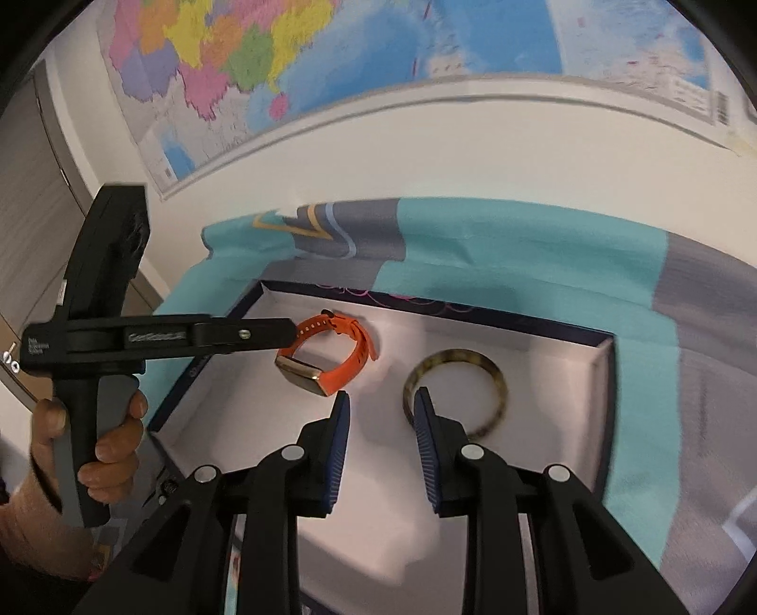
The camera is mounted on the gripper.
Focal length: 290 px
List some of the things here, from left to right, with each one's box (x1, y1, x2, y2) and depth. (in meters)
- white shallow box: [155, 286, 615, 615], 0.118 m
- orange smart band: [275, 310, 378, 396], 0.176 m

